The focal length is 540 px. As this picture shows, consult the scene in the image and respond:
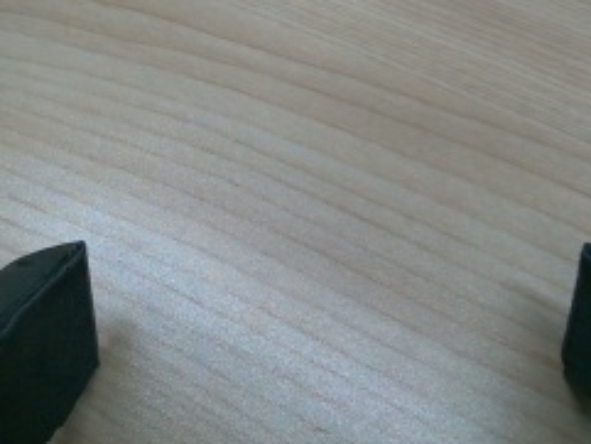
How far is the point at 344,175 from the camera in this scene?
12.2 cm

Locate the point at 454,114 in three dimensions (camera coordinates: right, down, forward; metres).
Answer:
(0.038, -0.026, 0.130)

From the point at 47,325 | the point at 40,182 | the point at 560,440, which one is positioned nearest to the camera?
the point at 47,325

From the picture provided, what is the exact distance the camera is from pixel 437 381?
102 millimetres

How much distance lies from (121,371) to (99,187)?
0.140 ft

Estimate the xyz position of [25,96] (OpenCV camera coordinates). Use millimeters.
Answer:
(-67, -31, 132)

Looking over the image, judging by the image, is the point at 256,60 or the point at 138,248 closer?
the point at 138,248

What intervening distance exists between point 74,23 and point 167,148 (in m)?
0.050

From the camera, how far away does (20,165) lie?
4.85 inches

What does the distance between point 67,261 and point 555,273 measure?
0.094 metres

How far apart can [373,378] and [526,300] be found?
36mm

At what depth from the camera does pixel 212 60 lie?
0.449 ft

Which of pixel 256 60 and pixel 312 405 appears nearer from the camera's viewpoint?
pixel 312 405

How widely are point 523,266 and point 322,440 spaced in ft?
0.180

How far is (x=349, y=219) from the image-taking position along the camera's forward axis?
0.384 feet

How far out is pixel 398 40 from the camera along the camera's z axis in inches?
5.53

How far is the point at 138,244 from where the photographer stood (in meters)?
0.115

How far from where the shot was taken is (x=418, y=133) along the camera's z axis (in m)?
0.127

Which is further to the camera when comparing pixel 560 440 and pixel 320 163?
pixel 320 163

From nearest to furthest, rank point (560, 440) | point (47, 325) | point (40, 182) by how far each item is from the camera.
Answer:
point (47, 325), point (560, 440), point (40, 182)

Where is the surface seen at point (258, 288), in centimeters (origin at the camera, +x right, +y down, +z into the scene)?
(-0.8, 1.4, 11.0)

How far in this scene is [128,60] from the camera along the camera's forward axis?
137 millimetres
